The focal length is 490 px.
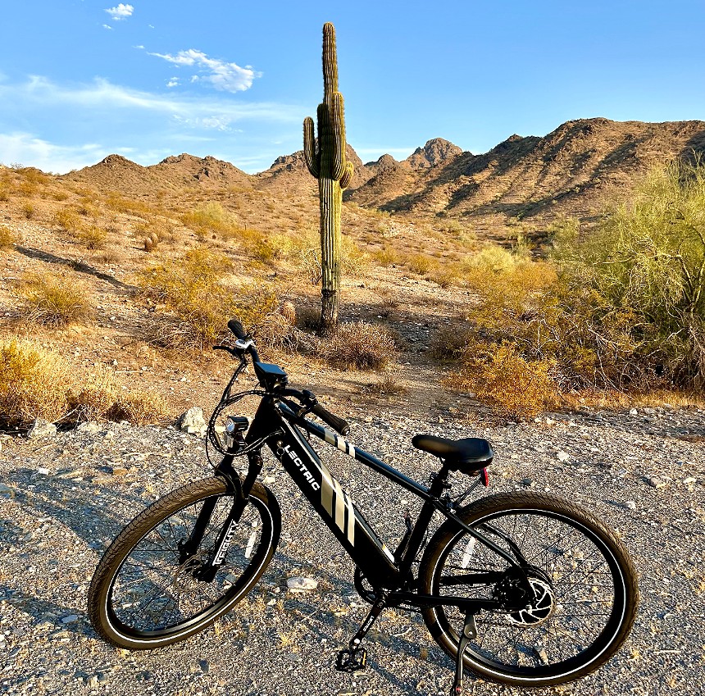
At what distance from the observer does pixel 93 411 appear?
17.2ft

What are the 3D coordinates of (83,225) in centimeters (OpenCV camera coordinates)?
(-874, -399, 1591)

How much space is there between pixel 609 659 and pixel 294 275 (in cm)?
1401

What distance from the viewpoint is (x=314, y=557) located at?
125 inches

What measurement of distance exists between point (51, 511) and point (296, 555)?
182cm

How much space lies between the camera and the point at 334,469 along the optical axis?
4.51 m

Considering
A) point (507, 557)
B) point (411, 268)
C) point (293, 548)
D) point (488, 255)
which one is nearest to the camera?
point (507, 557)

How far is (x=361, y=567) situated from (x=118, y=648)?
1272 mm

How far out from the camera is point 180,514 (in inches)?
90.3

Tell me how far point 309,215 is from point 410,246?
9017 millimetres

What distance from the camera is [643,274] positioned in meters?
7.57

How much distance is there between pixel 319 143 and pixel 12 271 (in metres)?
7.47

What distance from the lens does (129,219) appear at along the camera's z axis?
19.7m

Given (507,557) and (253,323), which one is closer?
(507,557)

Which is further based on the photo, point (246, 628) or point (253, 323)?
point (253, 323)

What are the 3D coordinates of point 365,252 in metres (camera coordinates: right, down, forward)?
(0.53, -3.99, 20.55)

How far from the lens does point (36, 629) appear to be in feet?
8.13

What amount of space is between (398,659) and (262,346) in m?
6.80

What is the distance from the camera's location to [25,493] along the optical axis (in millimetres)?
3709

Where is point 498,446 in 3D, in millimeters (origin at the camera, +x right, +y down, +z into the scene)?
(1559, 1048, 5223)

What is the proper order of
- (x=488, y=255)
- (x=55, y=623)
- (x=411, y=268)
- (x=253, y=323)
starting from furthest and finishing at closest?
(x=488, y=255) > (x=411, y=268) > (x=253, y=323) > (x=55, y=623)

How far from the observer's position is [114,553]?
2141 mm

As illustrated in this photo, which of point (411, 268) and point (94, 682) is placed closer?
point (94, 682)
